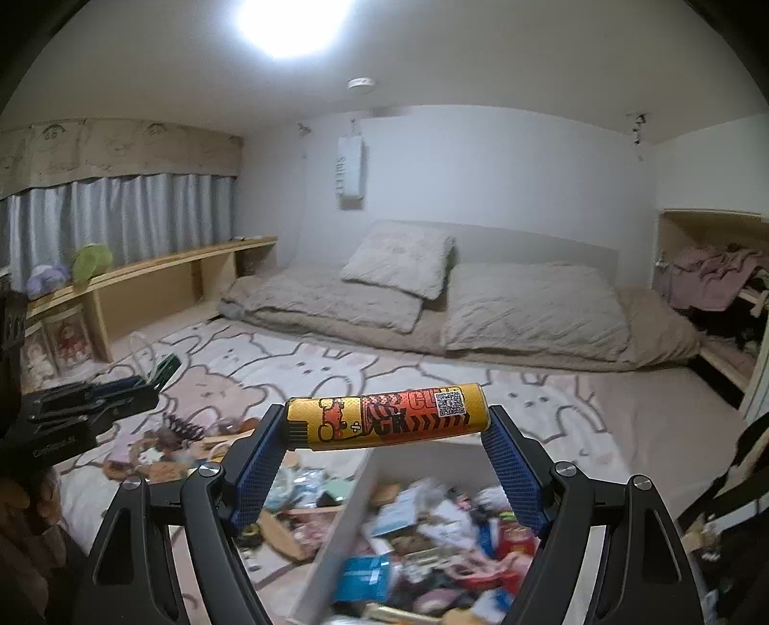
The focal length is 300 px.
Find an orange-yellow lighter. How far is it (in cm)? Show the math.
Position in the image: (444, 411)
Opposite edges: (384, 393), (388, 444)
Size in the image = √((388 − 384)² + (444 − 393)²) = 51 px
Real size ≈ 1.9 cm
Distance from the camera = focal length × real size ÷ size in the image = 300 × 1.9 ÷ 51 = 11.2 cm
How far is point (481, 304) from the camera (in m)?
0.955
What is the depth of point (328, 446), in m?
0.099
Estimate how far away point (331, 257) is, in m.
1.429
